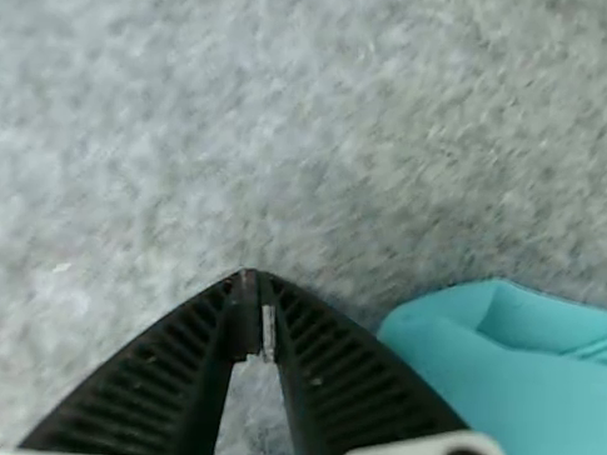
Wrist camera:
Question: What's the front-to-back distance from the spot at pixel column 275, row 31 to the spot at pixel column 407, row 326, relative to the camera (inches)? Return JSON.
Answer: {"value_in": 0.8}

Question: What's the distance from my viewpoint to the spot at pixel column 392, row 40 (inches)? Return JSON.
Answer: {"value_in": 4.2}

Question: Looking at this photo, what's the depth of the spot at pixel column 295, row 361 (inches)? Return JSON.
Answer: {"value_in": 3.9}

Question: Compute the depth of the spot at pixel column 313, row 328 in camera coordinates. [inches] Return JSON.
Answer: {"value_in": 4.1}

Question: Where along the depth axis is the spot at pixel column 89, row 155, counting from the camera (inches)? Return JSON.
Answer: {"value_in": 4.2}

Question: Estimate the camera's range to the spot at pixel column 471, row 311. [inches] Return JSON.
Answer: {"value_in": 4.9}

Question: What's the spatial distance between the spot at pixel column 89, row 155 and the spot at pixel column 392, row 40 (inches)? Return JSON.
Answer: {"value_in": 2.4}

